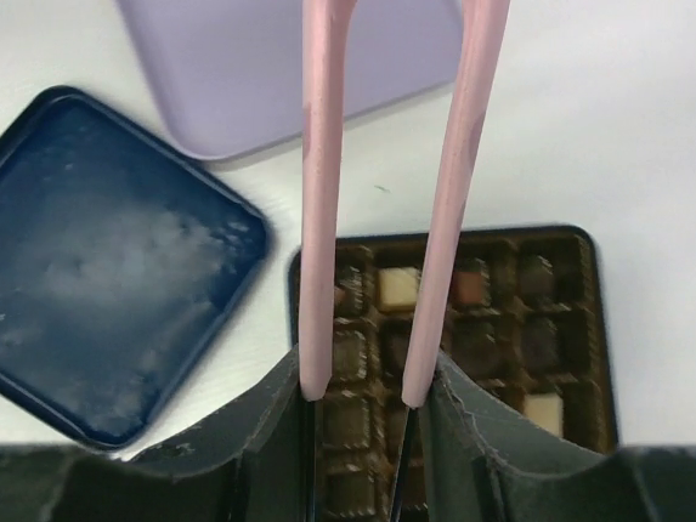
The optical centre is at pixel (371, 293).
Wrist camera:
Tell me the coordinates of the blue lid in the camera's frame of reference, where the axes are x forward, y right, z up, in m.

[0.342, -0.191, 0.017]

